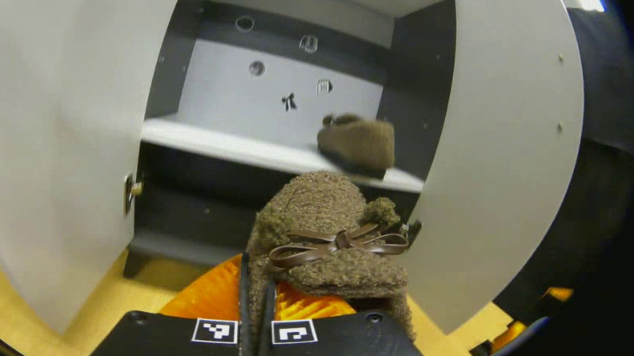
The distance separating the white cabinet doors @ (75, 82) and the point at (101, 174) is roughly 12.1 centimetres.
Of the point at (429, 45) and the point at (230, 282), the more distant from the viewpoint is the point at (429, 45).
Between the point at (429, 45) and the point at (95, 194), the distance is 61.9 centimetres.
